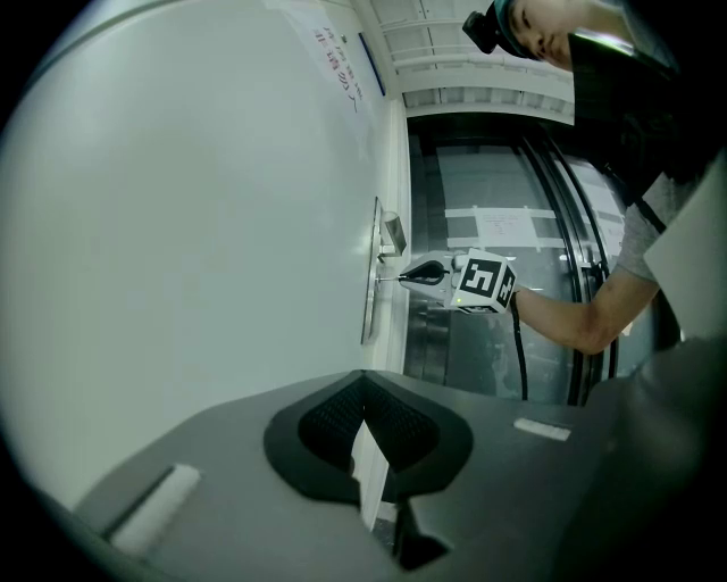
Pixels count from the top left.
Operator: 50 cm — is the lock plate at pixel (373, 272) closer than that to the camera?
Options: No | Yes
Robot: Yes
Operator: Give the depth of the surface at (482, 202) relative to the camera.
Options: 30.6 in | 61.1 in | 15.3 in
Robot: 30.6 in
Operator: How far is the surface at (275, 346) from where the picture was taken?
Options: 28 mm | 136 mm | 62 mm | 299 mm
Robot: 136 mm
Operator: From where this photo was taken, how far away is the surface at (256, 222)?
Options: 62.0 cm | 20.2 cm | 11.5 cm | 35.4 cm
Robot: 11.5 cm
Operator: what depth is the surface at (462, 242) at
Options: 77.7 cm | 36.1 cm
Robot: 77.7 cm
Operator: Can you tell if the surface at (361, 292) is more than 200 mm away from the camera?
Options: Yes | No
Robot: Yes
